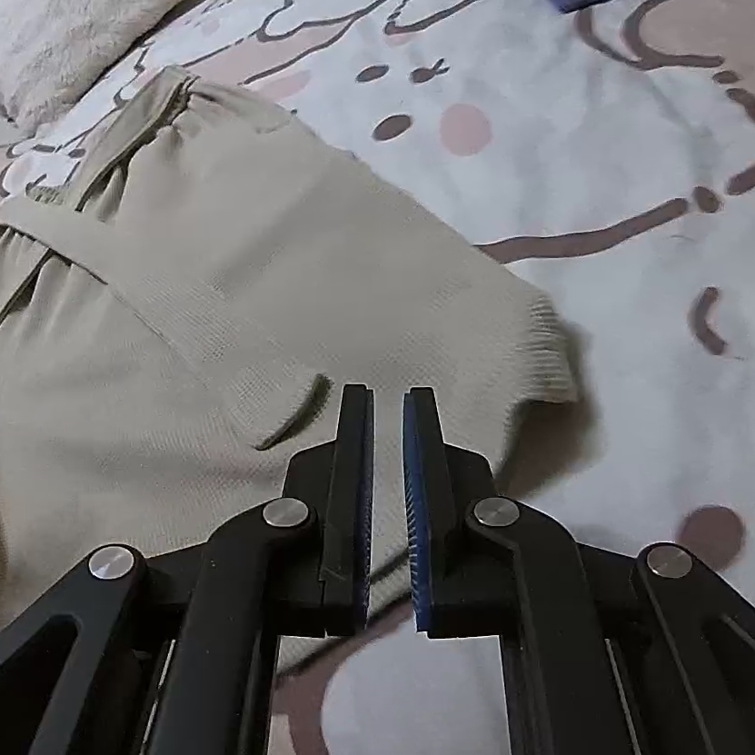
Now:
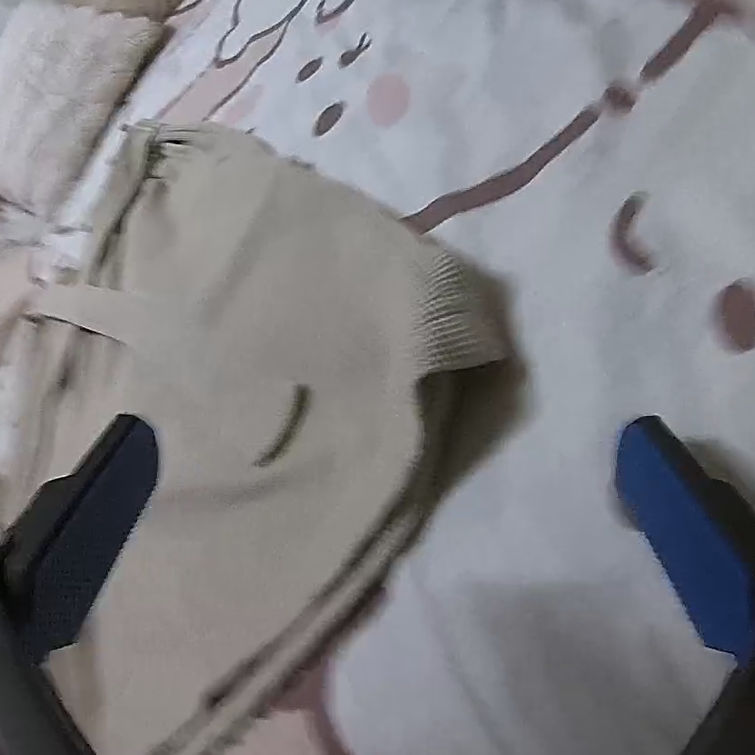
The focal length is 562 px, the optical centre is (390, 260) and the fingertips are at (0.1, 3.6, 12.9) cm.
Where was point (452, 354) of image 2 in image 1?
[547, 387]
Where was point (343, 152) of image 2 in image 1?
[406, 163]
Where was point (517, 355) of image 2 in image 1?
[587, 400]
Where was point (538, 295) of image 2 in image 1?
[611, 351]
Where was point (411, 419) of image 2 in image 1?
[497, 437]
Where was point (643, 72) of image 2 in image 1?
[729, 183]
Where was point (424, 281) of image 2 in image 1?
[522, 312]
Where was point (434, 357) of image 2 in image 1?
[533, 385]
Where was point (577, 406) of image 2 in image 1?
[651, 454]
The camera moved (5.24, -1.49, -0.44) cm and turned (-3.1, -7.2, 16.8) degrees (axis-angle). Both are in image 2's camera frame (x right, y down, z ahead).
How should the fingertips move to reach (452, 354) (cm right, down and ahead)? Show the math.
Match in image 1: (547, 387)
Lens distortion: small
With the camera's turn undone = (547, 387) rotated by (3.1, 7.2, -16.8) degrees = (651, 298)
Disparity in x = 651 - 452 = 199 px
Pixels from centre = 651 - 390 = 261 px
Depth = (focal length * move right - pixels from centre * move ahead) / disparity = (562 * 5.24 - 261 * (-0.44)) / 199 = (2944.88 - (-114.84)) / 199 = 3059.72 / 199 = 15.4 cm
Right of the camera = (x - centre x) * depth / focal length = (452 - 390) * 15.4 / 562 = 1.7 cm
Down from the camera = (y - centre y) * depth / focal length = (354 - 260) * 15.4 / 562 = 2.6 cm
Offset = (right, down, depth) - fingertips = (1.7, 2.6, 15.4) - (0.1, 3.6, 12.9) = (1.6, -1.0, 2.5) cm
Between the fingers? no
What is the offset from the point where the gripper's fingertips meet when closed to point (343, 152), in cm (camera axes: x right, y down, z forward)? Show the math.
Match in image 1: (406, 163)
Lens distortion: small
With the camera's turn undone = (406, 163) rotated by (3.1, 7.2, -16.8) degrees = (443, 120)
Disparity in x = 443 - 343 = 100 px
Pixels from centre = 443 - 390 = 53 px
Depth = (focal length * move right - pixels from centre * move ahead) / disparity = (562 * 5.24 - 53 * (-0.44)) / 100 = (2944.88 - (-23.32)) / 100 = 2968.2 / 100 = 29.7 cm
Right of the camera = (x - centre x) * depth / focal length = (343 - 390) * 29.7 / 562 = -2.5 cm
Down from the camera = (y - centre y) * depth / focal length = (152 - 260) * 29.7 / 562 = -5.7 cm
Offset = (right, down, depth) - fingertips = (-2.5, -5.7, 29.7) - (0.1, 3.6, 12.9) = (-2.6, -9.3, 16.8) cm
Between the fingers? no
